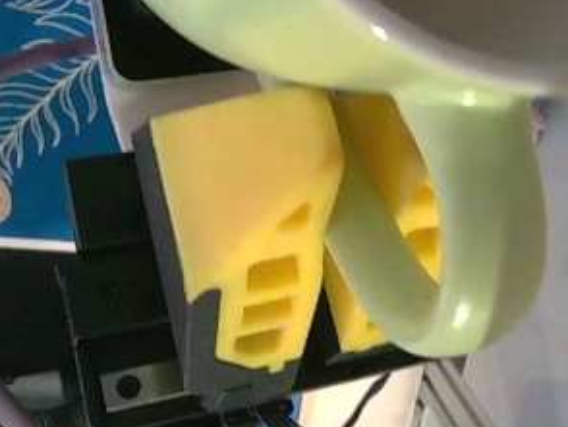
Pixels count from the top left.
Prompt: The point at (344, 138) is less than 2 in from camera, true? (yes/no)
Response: No

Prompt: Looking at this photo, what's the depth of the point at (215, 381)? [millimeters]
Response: 160 mm

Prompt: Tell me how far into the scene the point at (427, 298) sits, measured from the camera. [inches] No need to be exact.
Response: 4 in

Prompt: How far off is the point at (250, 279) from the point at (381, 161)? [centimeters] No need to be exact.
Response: 3 cm

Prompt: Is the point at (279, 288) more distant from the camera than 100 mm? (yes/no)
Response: Yes

